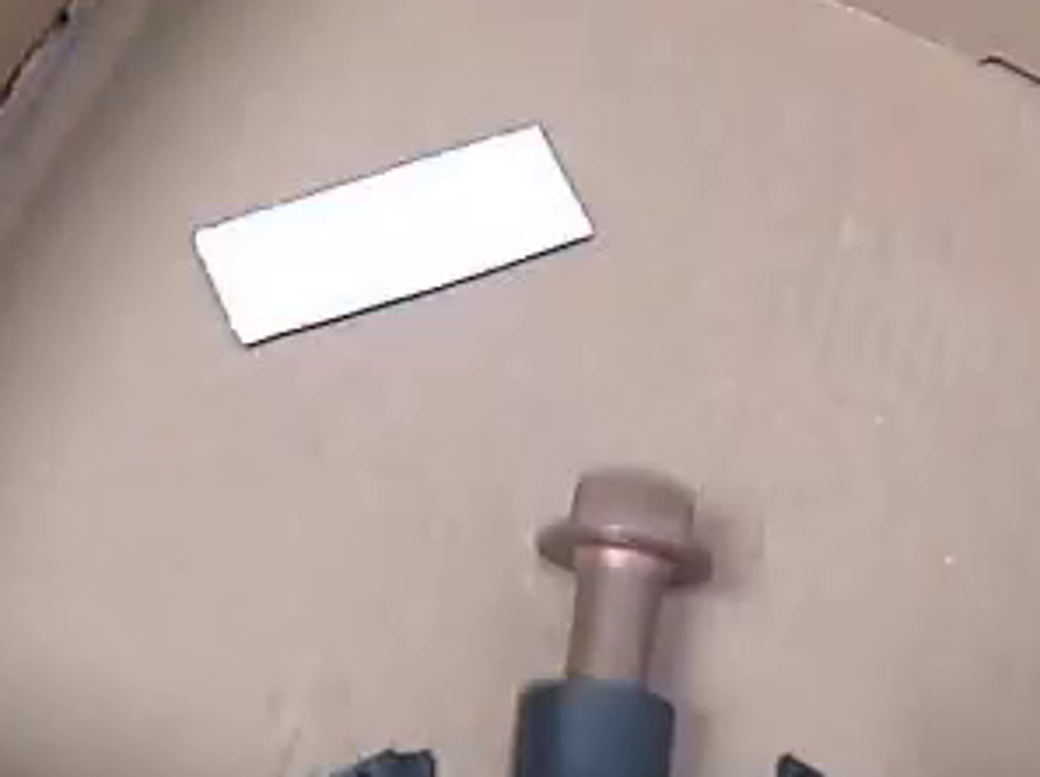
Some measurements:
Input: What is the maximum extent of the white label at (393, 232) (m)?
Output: About 0.051m, I think.
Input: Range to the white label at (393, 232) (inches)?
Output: Depth: 8.2in.
